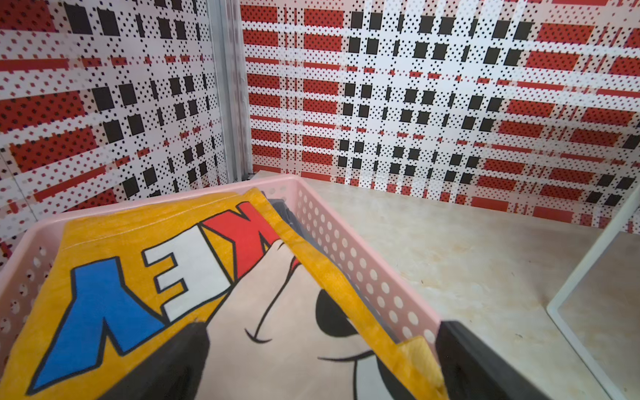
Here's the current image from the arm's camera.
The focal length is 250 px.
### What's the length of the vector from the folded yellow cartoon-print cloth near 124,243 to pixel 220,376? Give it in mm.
131

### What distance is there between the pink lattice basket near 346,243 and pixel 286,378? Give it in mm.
130

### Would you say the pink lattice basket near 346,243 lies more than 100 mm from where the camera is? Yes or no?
yes

